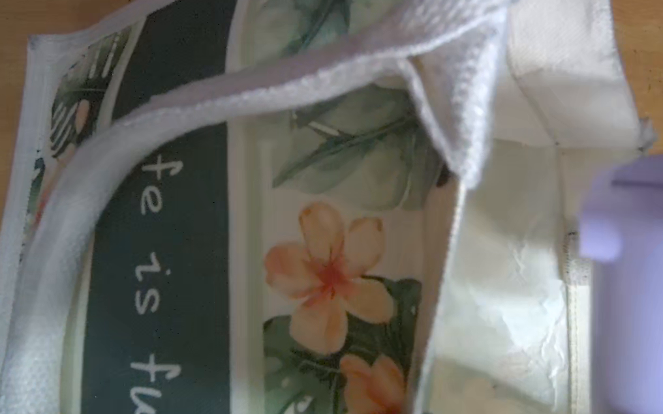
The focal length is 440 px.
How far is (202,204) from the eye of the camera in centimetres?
13.7

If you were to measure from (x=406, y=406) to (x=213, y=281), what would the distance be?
7.3 centimetres

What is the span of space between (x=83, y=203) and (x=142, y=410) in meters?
0.066

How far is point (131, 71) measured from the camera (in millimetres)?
190

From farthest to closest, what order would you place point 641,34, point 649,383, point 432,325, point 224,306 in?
point 641,34 → point 224,306 → point 649,383 → point 432,325

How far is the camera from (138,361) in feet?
0.487

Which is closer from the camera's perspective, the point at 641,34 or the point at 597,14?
the point at 597,14

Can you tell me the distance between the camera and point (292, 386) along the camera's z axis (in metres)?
0.122

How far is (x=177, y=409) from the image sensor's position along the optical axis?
0.454 ft

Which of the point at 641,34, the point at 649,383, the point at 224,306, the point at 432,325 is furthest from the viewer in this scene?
the point at 641,34

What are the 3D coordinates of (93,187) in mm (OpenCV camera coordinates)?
(-77, -6, 158)

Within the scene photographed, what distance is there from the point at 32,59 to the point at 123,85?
14.4cm

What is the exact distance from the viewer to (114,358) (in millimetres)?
156

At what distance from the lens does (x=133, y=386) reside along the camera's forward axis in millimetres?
149

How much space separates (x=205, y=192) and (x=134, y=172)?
33 mm

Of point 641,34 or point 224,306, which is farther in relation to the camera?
point 641,34

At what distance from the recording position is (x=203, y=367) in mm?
136

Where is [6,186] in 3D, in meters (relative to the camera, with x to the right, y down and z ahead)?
(-0.184, -0.012, 0.282)

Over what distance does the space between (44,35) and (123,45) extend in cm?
12.9

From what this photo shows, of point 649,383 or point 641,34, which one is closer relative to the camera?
point 649,383

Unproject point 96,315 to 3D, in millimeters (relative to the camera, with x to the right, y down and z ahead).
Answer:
(-78, 34, 163)

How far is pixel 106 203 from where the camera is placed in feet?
0.528

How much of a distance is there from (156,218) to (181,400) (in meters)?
0.052
